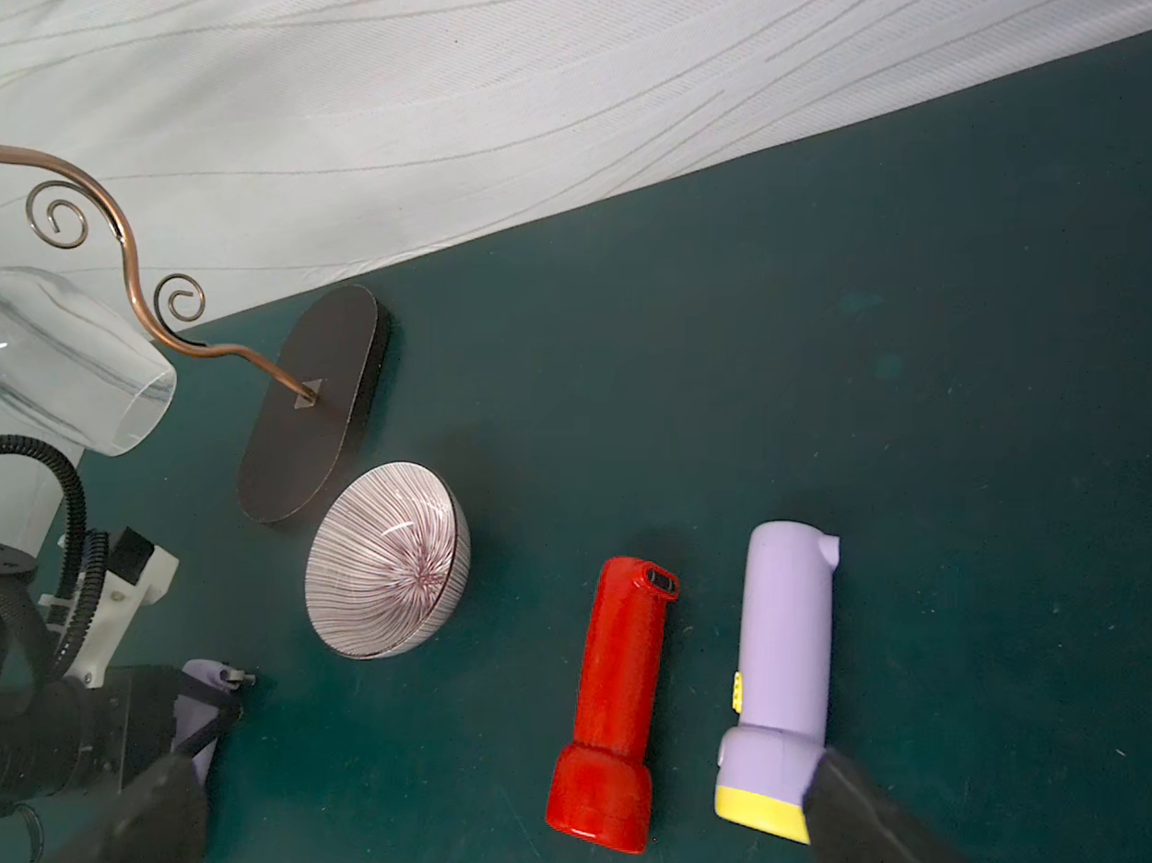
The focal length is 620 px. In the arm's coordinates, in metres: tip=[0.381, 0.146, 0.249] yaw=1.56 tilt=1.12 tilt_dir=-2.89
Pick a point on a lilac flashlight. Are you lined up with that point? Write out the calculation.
Lilac flashlight: at (200, 672)
Going straight down, the gripper lands at: (760, 857)
Gap right in the image: about -0.325 m
Gap up in the image: about 0.099 m
Image right, in the arm's axes = (cos(yaw), sin(yaw)) = (cos(1.56), sin(1.56)) = (0.011, 1.000)
Image up, in the arm's axes = (-sin(yaw), cos(yaw)) = (-1.000, 0.011)
Move = gap right * image right + gap up * image up = -0.325 * (0.011, 1.000) + 0.099 * (-1.000, 0.011) = (-0.103, -0.324) m
Target = tip + move = (0.381, 0.146) + (-0.103, -0.324) = (0.278, -0.178) m
Distance to move = sqrt((-0.103)^2 + (-0.324)^2) = 0.340 m
Lined up (within 0.02 m)? 0.340 >= 0.02, so no
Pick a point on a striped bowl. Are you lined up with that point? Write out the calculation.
Striped bowl: at (388, 560)
Going straight down, the gripper lands at: (760, 857)
Gap right in the image: about -0.198 m
Gap up in the image: about 0.160 m
Image right, in the arm's axes = (cos(yaw), sin(yaw)) = (cos(1.56), sin(1.56)) = (0.011, 1.000)
Image up, in the arm's axes = (-sin(yaw), cos(yaw)) = (-1.000, 0.011)
Move = gap right * image right + gap up * image up = -0.198 * (0.011, 1.000) + 0.160 * (-1.000, 0.011) = (-0.162, -0.196) m
Target = tip + move = (0.381, 0.146) + (-0.162, -0.196) = (0.219, -0.050) m
Distance to move = sqrt((-0.162)^2 + (-0.196)^2) = 0.254 m
Lined up (within 0.02 m)? 0.254 >= 0.02, so no
